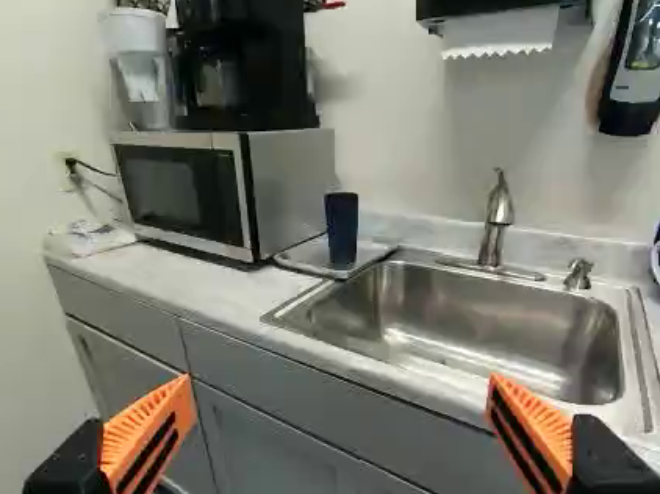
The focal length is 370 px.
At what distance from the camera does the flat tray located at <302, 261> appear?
around 97.3 cm
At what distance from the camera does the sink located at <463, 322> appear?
around 92.9 cm
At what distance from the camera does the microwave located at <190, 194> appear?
around 97.3 cm
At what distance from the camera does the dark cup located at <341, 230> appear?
around 96.3 cm
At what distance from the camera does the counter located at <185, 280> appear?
around 92.0 cm
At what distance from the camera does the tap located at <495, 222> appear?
around 87.3 cm
